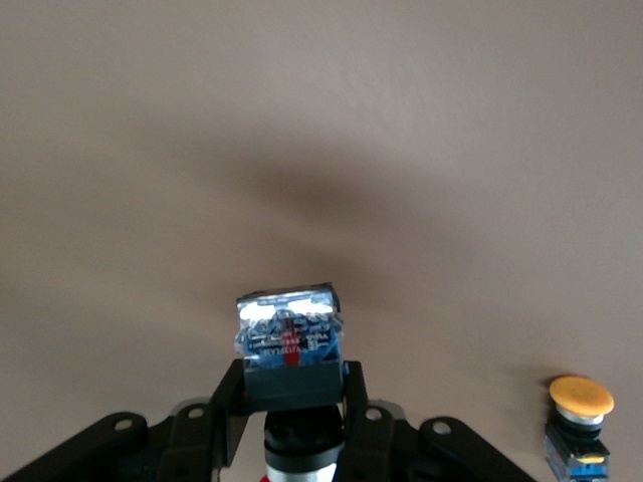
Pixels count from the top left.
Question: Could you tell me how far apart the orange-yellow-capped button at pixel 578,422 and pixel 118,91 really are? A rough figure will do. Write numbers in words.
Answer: four hundred millimetres

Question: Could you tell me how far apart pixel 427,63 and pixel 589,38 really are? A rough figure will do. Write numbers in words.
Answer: ninety-nine millimetres

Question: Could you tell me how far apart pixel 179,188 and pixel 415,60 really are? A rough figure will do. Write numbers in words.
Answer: one hundred eighty millimetres

